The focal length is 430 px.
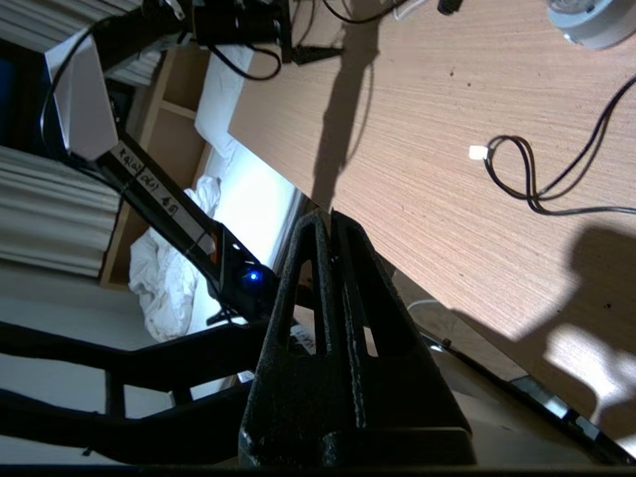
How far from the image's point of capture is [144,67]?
214.9 cm

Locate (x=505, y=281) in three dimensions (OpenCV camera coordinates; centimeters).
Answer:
(15.9, 3.7, 37.5)

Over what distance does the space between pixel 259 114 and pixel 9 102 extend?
1.850m

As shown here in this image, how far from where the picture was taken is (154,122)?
87.47 inches

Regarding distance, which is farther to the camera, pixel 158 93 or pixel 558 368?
pixel 158 93

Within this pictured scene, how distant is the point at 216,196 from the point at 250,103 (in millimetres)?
996

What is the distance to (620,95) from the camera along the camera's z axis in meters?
0.333

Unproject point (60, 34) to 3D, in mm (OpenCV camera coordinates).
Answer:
(-1237, -982, 1980)

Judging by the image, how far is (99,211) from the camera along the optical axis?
227.9 centimetres

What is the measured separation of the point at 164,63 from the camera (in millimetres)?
2136

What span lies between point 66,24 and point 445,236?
2237 millimetres

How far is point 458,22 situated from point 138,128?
83.18 inches

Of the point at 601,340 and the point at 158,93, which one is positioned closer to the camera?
the point at 601,340

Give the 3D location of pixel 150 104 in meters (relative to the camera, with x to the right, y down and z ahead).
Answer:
(-0.882, -0.702, 2.197)

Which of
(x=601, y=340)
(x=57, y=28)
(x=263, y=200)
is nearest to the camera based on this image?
(x=601, y=340)

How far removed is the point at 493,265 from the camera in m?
0.388

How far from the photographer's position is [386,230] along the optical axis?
1.729 feet

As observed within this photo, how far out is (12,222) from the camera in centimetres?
213.0

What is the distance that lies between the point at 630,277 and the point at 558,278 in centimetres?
4.6

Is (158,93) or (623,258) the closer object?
(623,258)

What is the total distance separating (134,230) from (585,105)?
7.782 feet

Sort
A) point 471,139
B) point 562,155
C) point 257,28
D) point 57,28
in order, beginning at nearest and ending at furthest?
1. point 562,155
2. point 471,139
3. point 257,28
4. point 57,28

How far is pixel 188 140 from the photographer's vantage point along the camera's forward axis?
235.8cm
